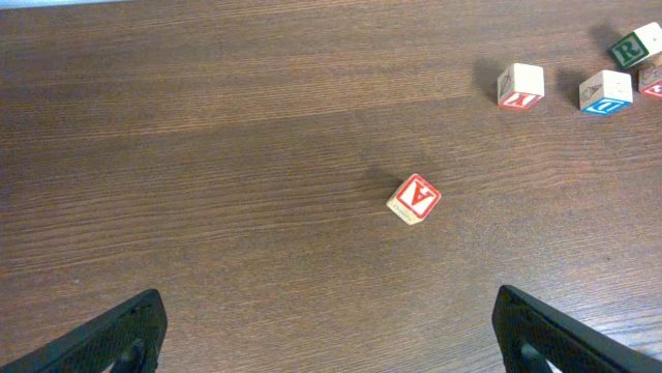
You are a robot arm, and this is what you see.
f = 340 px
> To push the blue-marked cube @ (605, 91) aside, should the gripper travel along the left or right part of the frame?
right
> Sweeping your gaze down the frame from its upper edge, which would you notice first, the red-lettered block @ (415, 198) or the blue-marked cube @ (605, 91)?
the blue-marked cube
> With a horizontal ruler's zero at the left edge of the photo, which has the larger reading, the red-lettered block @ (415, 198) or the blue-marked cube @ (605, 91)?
the blue-marked cube
